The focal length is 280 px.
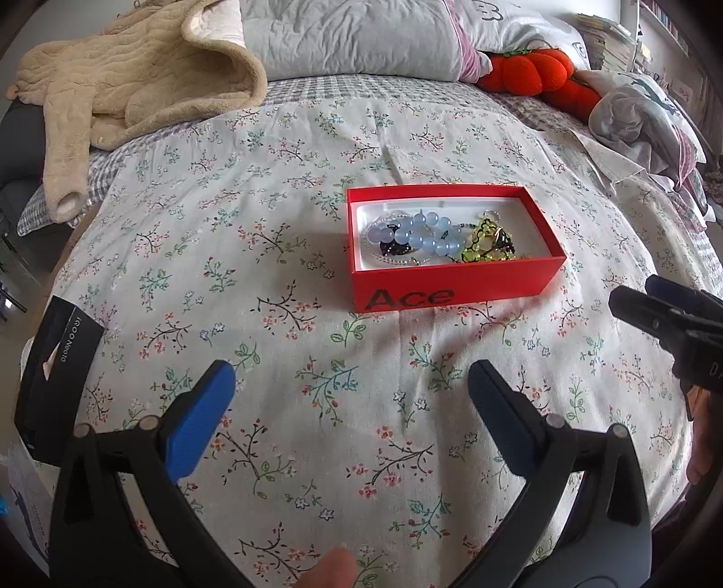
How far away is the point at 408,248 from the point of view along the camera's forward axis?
0.666 feet

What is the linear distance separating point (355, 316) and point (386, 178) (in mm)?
191

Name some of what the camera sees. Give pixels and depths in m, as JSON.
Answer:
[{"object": "jewelry", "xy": [434, 235], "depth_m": 0.213}, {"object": "red box", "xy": [452, 285], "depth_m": 0.198}, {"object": "bed", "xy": [316, 226], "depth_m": 0.275}]

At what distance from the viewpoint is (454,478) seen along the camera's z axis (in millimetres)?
145

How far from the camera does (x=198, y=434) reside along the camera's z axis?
0.062 m

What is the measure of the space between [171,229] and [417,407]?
0.326 m

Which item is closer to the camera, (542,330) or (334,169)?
(542,330)

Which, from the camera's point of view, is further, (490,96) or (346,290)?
(490,96)

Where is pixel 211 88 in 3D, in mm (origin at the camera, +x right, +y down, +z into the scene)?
(-317, -450, 464)

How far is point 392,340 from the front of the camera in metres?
0.207

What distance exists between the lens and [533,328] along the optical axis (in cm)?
19.8

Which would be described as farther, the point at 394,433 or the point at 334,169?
the point at 334,169

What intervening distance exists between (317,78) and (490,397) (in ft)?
2.432

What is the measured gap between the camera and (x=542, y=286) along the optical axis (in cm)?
20.8

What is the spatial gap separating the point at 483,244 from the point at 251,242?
0.217 meters

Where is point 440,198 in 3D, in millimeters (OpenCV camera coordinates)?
(83, -79, 236)

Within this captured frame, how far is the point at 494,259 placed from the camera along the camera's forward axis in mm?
193

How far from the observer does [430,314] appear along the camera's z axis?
219mm
